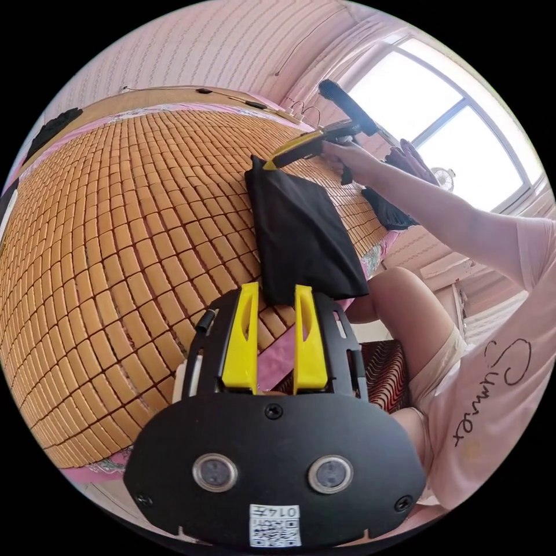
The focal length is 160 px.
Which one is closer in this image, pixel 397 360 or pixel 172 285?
pixel 172 285

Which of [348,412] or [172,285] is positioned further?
[172,285]

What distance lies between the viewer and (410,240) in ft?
4.52

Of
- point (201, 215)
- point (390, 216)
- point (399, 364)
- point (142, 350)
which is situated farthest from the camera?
point (390, 216)

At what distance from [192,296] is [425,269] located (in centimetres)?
190.0

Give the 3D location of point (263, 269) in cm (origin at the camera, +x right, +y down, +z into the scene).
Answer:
(-2.7, -2.0, 24.6)

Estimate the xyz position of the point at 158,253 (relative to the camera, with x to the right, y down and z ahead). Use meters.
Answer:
(-0.164, -0.039, 0.180)

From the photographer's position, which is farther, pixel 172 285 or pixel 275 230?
pixel 275 230

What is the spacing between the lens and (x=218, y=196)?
26.4 centimetres

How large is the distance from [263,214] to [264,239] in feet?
0.20

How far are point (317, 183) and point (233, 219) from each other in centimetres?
36.5

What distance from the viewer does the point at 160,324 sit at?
0.15 metres

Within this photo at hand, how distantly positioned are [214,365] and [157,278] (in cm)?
16.8

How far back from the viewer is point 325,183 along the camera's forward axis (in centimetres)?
50.6

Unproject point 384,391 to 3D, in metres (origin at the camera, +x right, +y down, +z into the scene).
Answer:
(0.250, 0.265, 0.296)

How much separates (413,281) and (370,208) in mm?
436

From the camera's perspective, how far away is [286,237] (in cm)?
29.7

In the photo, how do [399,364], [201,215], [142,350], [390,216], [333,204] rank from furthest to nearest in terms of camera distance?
[390,216]
[333,204]
[399,364]
[201,215]
[142,350]

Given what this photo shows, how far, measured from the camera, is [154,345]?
5.56 inches

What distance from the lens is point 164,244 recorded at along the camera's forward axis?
0.19m

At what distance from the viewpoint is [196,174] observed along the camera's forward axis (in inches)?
10.37

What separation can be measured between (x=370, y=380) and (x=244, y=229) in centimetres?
46.6

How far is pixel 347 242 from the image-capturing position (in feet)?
1.25
